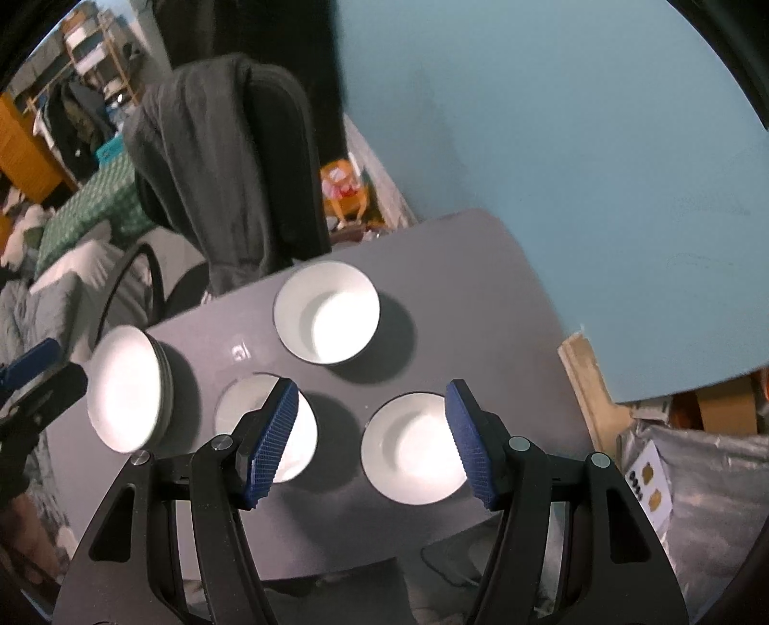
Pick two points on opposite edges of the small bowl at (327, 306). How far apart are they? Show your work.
Physical size ≈ 10.8 cm
Edge pixels: (326, 261), (326, 364)
Size in pixels = 364 - 261 = 103 px
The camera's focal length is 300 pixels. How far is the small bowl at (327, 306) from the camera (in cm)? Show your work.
Distance = focal length · physical size / size in pixels = 300 · 10.8 / 103 = 31.5 cm
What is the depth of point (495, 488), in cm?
6.2
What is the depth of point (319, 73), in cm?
69.5
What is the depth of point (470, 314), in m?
0.333
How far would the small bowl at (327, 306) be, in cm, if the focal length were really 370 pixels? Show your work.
Distance = focal length · physical size / size in pixels = 370 · 10.8 / 103 = 38.8 cm
